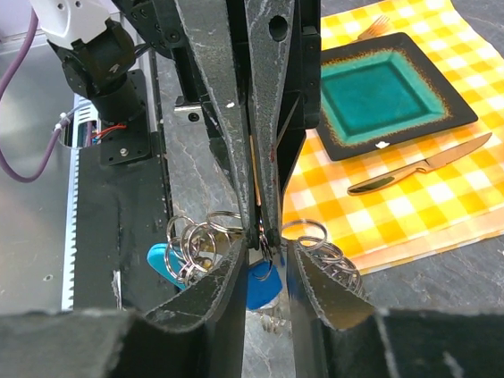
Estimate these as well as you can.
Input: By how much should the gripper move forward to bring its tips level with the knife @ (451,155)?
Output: 251 millimetres
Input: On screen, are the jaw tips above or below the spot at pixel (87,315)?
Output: Above
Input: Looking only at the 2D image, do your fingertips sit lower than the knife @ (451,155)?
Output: Yes
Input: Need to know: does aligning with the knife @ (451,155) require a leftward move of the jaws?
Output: No
